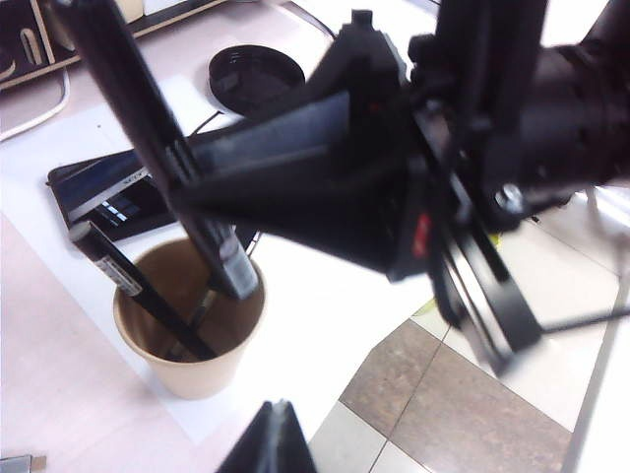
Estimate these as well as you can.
Query: Distance the end effector must still advance to come level with the slimmer black pen at column 86, row 236? [centimetres] Leave out the unit.
Result: 10.8
Query: Which way is the slimmer black pen at column 86, row 236 from the gripper, left or right?
Result: left
